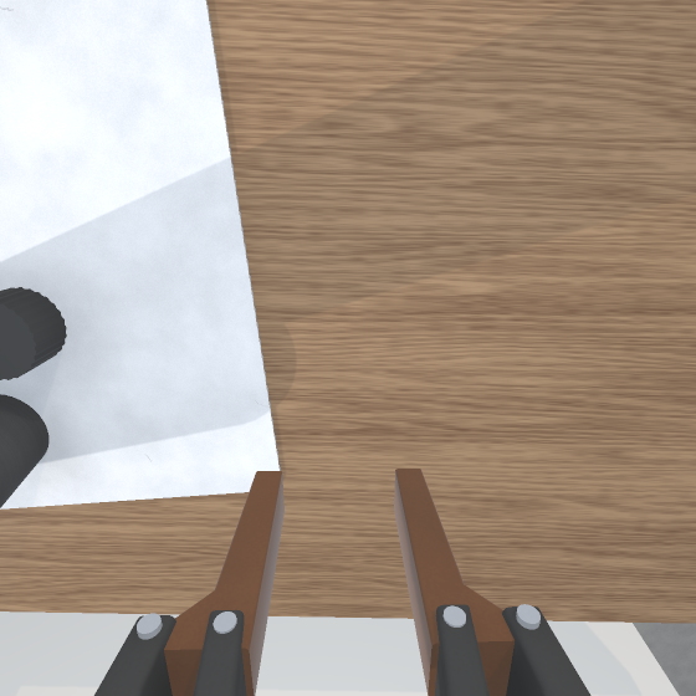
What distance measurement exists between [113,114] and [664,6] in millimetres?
288

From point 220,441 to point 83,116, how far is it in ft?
0.680

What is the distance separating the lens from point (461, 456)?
32.0 cm

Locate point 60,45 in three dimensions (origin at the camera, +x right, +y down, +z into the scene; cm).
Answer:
(-14.7, -15.4, 23.2)

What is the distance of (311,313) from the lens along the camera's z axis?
28.4 cm

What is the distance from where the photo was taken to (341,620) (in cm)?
66.1

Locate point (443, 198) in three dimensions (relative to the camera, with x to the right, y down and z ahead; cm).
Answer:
(5.4, -8.6, 26.0)

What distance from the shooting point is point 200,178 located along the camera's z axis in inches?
10.00

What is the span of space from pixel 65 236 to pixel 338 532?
268 mm

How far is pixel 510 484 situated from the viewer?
1.074 ft

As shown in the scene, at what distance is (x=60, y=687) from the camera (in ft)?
1.855

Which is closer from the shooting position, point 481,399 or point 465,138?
point 465,138

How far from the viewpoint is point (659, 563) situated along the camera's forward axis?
353mm

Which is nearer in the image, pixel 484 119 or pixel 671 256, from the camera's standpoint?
pixel 484 119

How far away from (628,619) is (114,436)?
425 mm

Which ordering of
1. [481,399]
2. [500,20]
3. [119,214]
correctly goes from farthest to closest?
1. [481,399]
2. [119,214]
3. [500,20]

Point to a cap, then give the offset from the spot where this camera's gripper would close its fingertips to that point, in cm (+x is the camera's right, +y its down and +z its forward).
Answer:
(27, 331), offset (-17.5, -5.6, 10.6)

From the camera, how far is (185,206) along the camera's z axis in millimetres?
259
